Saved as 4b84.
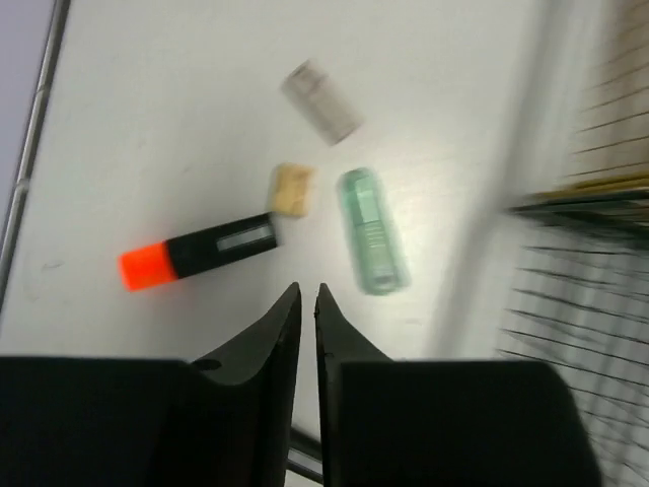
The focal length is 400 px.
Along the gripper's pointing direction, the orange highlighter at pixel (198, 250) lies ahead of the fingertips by 83 mm.
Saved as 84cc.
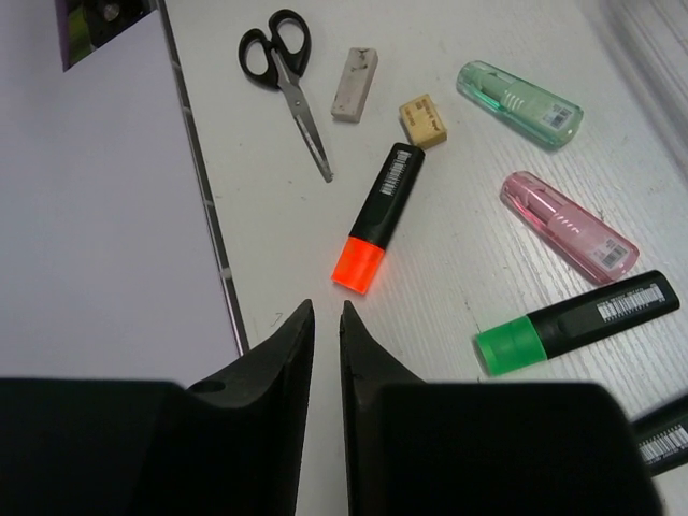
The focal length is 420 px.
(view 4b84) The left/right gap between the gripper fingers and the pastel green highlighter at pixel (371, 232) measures 38 mm right.
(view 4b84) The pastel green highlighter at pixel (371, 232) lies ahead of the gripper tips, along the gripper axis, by 104 mm.
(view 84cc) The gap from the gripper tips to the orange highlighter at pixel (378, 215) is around 142 mm.
